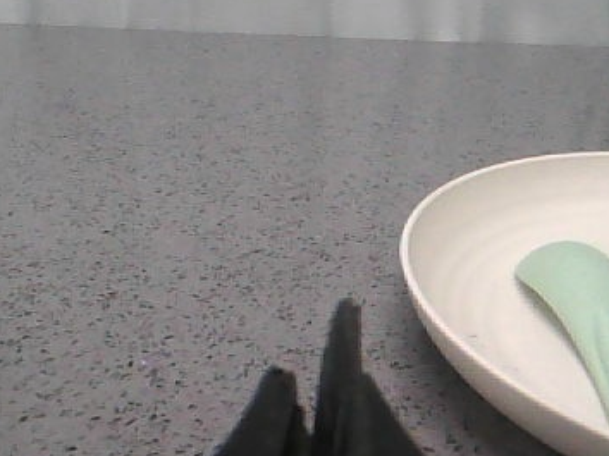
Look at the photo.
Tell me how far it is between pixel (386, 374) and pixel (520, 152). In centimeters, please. 24.2 cm.
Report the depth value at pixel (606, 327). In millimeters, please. 272 mm.
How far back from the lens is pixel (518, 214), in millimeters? 353 mm.
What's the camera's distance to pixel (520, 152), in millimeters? 472 mm.
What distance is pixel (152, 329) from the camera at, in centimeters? 29.2 cm.
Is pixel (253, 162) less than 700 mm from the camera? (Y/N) Y.
